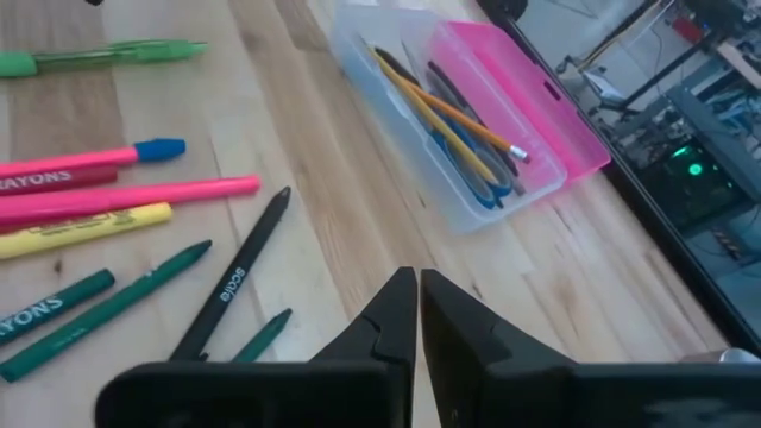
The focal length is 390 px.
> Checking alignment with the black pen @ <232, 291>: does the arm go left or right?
left
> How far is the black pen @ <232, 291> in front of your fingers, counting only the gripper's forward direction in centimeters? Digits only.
6.3
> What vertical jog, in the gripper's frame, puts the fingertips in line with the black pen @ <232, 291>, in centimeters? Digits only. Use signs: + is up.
-4.2
